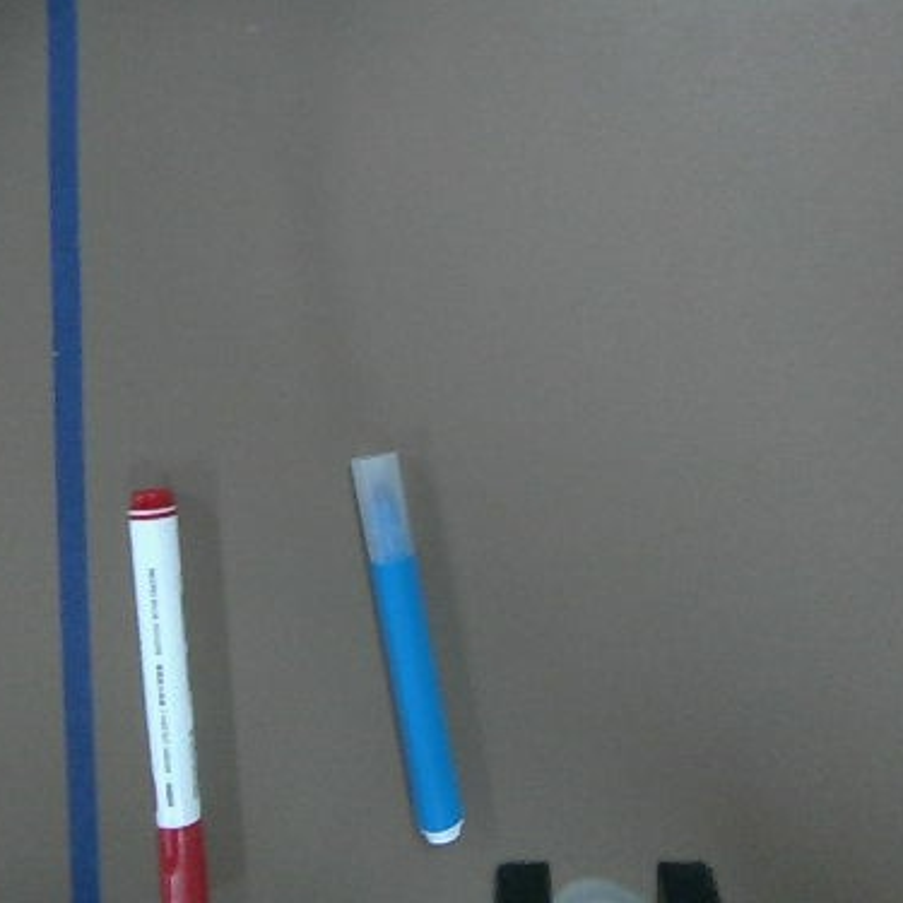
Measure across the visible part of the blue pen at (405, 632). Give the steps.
Physical span ≈ 12.9 cm
Edges: (373, 455), (443, 842)
Apparent span = √((443 - 373)² + (842 - 455)²) = 393 px
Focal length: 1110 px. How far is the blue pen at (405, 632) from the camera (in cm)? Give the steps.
Distance from the camera = focal length × physical span / apparent span = 1110 × 12.9 / 393 = 36.4 cm
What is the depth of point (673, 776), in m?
0.382
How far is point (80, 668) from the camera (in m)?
0.380
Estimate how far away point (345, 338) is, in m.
0.377
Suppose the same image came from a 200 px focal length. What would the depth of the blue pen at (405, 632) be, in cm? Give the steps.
Distance from the camera = focal length × physical span / apparent span = 200 × 12.9 / 393 = 6.6 cm
